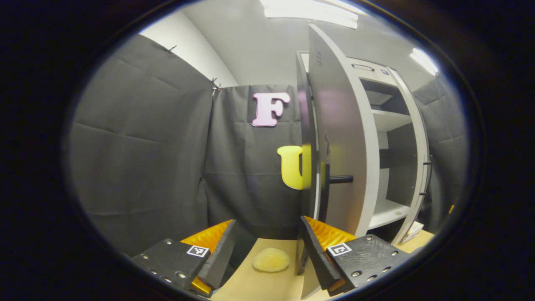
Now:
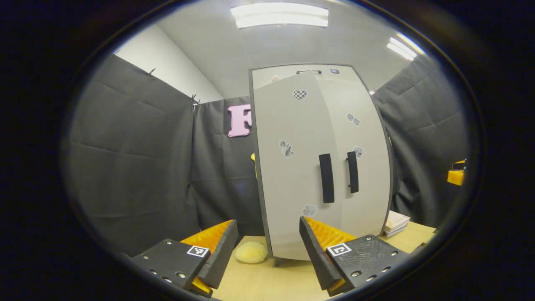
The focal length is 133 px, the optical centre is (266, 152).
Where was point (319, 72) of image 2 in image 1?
[372, 69]
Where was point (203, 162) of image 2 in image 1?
[221, 153]
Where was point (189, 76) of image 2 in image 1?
[209, 60]
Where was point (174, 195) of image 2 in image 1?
[183, 189]
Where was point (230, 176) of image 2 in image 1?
[252, 171]
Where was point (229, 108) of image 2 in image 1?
[255, 94]
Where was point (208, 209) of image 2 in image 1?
[221, 208]
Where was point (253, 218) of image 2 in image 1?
[273, 221]
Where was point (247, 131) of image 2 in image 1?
[274, 122]
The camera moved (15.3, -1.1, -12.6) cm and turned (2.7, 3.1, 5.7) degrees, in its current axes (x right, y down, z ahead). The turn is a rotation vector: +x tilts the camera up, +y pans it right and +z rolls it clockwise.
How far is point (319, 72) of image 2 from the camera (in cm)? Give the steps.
Match in image 1: (372, 69)
Lens distortion: too large to triangulate
Depth by eye ~ 49.9 cm
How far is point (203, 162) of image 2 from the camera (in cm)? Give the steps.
Match in image 1: (221, 153)
Lens distortion: too large to triangulate
Depth by eye ~ 104.2 cm
